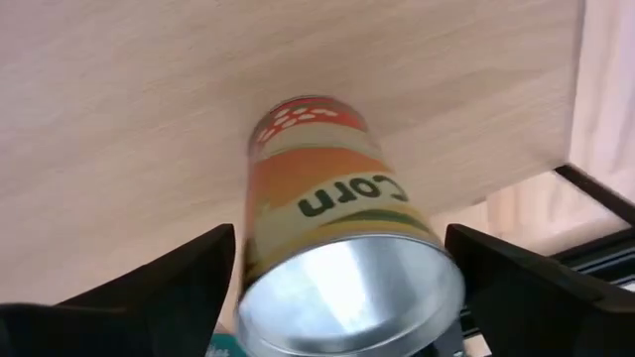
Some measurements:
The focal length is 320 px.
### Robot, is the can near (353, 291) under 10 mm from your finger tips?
no

